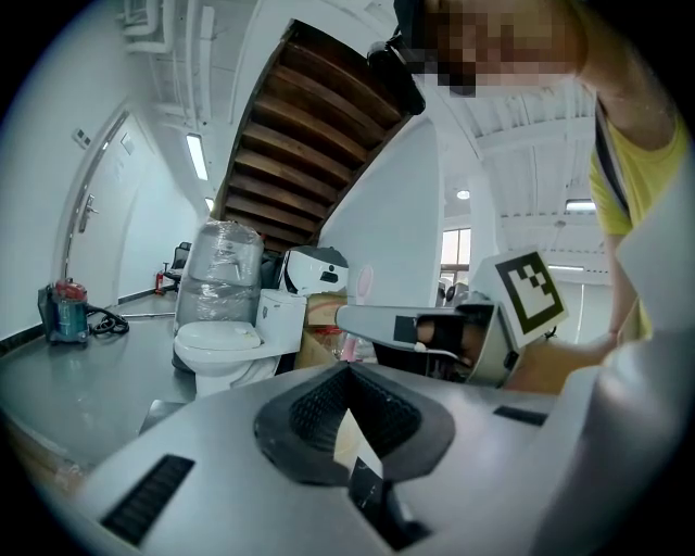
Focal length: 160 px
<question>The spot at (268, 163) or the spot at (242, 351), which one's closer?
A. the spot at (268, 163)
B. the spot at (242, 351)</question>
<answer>B</answer>
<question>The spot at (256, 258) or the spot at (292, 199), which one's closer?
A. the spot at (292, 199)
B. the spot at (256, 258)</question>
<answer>B</answer>
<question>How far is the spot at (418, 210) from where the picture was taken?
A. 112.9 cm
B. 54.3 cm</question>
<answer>A</answer>
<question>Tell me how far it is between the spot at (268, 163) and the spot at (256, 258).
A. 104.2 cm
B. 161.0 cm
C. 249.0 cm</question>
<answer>A</answer>
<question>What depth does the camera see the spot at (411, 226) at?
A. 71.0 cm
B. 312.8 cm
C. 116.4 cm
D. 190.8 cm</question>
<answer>C</answer>
